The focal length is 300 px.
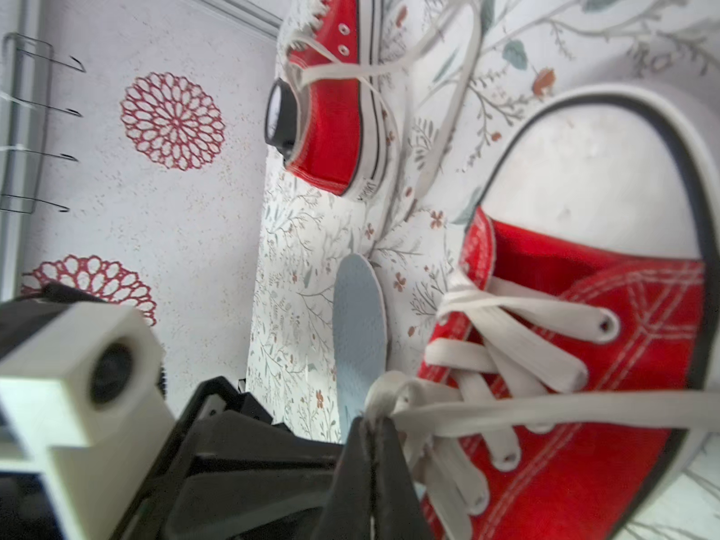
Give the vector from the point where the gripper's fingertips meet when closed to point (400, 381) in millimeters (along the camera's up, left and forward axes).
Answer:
(13, -9, 8)

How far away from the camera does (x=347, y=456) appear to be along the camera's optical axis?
0.253 feet

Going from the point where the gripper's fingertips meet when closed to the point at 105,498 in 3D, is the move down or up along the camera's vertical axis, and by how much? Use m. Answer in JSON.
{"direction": "down", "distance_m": 0.028}

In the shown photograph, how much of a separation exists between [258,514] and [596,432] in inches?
4.53

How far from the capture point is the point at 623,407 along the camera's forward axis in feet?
0.253

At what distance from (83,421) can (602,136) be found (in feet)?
0.556

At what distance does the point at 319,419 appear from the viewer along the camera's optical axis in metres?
0.333

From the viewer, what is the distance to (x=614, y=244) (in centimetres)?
8.3

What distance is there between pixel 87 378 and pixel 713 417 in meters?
0.165

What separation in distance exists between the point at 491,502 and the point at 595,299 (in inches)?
2.65

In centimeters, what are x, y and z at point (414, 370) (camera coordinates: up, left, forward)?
(-6.5, -3.9, 20.9)

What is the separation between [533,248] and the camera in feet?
0.331

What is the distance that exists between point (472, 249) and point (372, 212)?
0.531ft

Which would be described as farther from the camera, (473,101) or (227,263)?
(227,263)

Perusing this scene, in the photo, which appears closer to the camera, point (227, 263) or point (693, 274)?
point (693, 274)

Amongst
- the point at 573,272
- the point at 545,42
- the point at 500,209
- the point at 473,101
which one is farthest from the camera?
the point at 473,101

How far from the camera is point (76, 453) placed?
0.102 meters

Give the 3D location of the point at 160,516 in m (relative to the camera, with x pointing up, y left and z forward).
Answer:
(-0.083, 0.071, 0.113)

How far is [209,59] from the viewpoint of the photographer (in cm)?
61.7

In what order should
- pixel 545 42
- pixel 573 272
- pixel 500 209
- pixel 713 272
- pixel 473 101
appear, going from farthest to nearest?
pixel 473 101 → pixel 545 42 → pixel 500 209 → pixel 573 272 → pixel 713 272

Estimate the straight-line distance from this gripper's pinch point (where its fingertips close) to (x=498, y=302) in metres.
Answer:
0.057

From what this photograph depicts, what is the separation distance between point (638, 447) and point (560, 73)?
14.4 cm

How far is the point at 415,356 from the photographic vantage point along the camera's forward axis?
0.209 m

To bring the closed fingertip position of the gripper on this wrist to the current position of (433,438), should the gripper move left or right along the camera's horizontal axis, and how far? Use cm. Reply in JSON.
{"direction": "right", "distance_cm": 1.9}

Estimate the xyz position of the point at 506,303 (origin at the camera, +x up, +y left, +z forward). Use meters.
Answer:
(-0.010, -0.048, 0.097)

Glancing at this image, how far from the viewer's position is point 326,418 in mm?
318

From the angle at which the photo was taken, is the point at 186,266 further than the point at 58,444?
Yes
